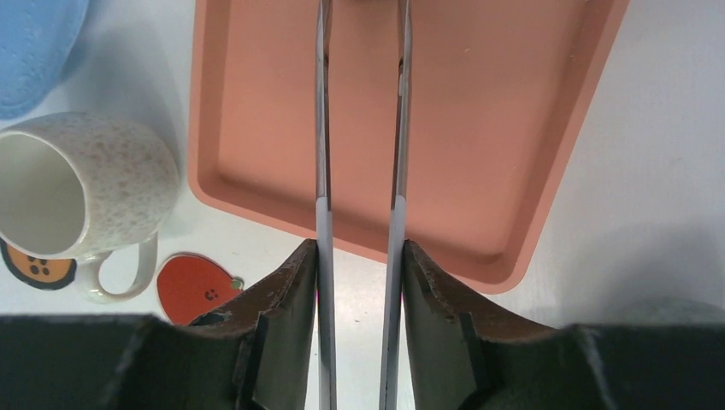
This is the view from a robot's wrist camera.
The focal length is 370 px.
In a 1x2 grid whose cells are indexed by increasing x, which cell contains the cream mug, column 1 or column 0? Answer in JSON.
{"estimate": "column 0"}

Someone sees this photo reflected in a mirror. Which half, right or left, should they look at to find the cream mug? Answer in JSON.
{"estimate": "right"}

If the left half of the photo were blacked out, could you still see the part of the pink tray located at [509, 55]? Answer in JSON.
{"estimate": "yes"}

